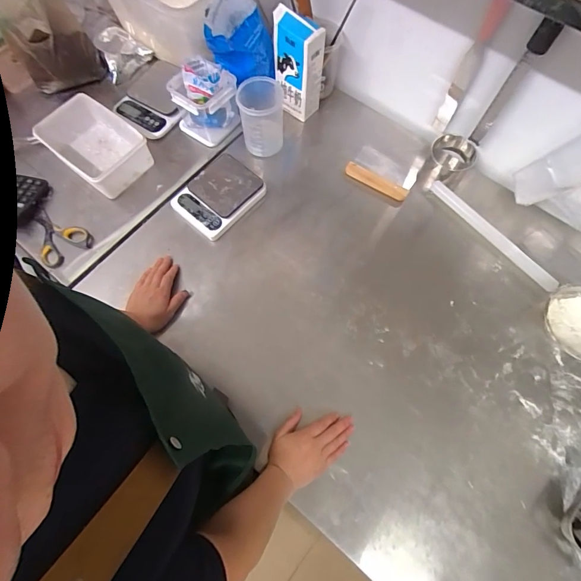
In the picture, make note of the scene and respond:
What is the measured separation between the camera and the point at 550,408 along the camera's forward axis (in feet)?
2.13

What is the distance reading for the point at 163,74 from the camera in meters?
0.89

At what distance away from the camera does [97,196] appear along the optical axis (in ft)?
2.59

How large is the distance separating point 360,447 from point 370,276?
0.32 m

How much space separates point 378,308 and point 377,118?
49.2 cm

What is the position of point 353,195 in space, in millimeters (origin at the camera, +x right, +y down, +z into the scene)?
(141, -213, 804)

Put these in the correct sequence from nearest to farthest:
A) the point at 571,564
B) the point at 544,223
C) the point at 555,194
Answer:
the point at 571,564 → the point at 555,194 → the point at 544,223

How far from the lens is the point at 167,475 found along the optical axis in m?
0.26

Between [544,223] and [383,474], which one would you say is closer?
[383,474]

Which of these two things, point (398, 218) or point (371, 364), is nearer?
point (371, 364)

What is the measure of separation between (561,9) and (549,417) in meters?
0.61

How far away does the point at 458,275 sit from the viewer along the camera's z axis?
0.74 metres

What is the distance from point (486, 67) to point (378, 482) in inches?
33.34

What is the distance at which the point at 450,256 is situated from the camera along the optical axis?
76.1cm

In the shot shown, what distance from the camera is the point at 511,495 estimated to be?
60.3 cm

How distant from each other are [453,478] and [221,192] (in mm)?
691

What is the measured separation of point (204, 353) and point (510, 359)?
22.77 inches

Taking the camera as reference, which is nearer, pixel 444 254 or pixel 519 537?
pixel 519 537

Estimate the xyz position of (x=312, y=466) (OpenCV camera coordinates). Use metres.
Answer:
(0.037, 0.288, 0.591)

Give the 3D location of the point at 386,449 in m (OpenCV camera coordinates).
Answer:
(0.167, 0.276, 0.627)

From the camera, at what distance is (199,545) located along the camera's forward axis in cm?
32.2

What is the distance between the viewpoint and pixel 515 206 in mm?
808

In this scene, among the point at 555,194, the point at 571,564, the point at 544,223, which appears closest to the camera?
the point at 571,564
